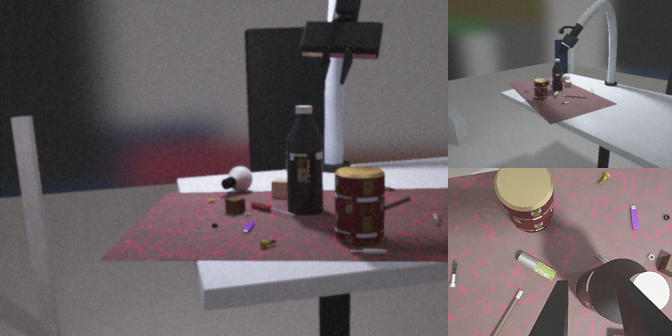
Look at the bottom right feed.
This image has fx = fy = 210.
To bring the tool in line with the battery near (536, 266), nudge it left.
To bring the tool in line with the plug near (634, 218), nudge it right.
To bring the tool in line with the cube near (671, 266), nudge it right.
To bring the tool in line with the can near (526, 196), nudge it left.
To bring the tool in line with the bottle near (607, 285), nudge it right.
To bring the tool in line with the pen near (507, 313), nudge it left.
